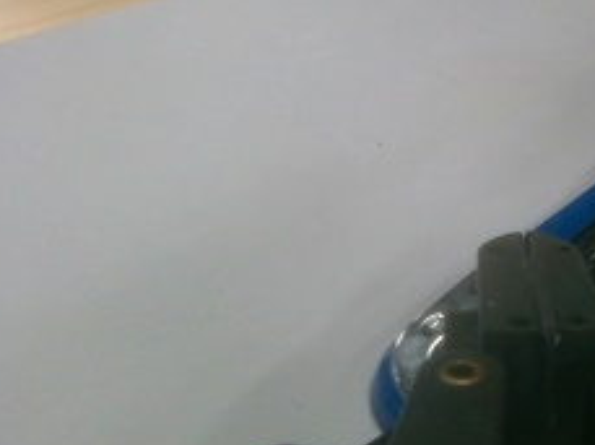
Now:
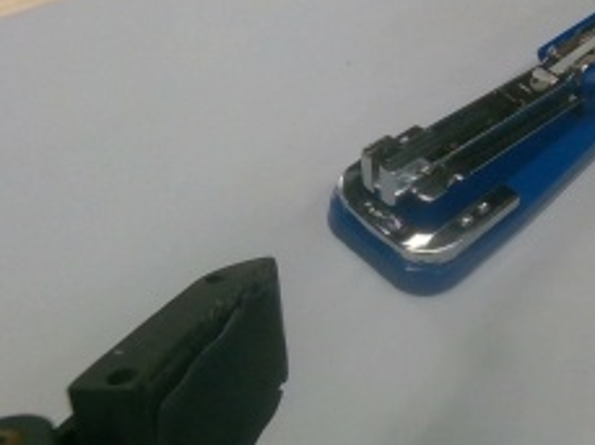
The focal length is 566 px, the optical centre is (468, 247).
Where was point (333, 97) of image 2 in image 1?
[365, 198]
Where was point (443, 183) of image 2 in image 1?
hidden
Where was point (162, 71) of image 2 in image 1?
[128, 157]
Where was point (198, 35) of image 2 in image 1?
[179, 103]
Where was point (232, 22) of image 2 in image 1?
[225, 86]
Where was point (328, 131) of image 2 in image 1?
[362, 251]
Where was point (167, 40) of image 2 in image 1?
[137, 111]
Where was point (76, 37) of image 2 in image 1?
[10, 105]
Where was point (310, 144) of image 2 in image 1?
[338, 272]
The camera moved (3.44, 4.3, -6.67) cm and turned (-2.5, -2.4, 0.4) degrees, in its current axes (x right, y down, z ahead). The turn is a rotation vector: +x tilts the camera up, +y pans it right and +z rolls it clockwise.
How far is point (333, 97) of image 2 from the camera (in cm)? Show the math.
Match in image 1: (365, 198)
Lens distortion: small
Corrected for the turn = (365, 198) rotated by (2.5, 2.4, -0.4) degrees = (388, 174)
Parallax in y = 174 - 97 = 77 px
Pixels from centre = 174 - 247 = -73 px
Depth = (focal length * move down - pixels from centre * move ahead) / parallax = (566 * 4.3 - (-73) * (-6.67)) / 77 = (2433.8 - 486.91) / 77 = 1946.89 / 77 = 25.3 cm
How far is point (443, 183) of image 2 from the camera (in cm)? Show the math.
Match in image 1: hidden, so can't triangulate
Estimated depth ≈ 18.8 cm
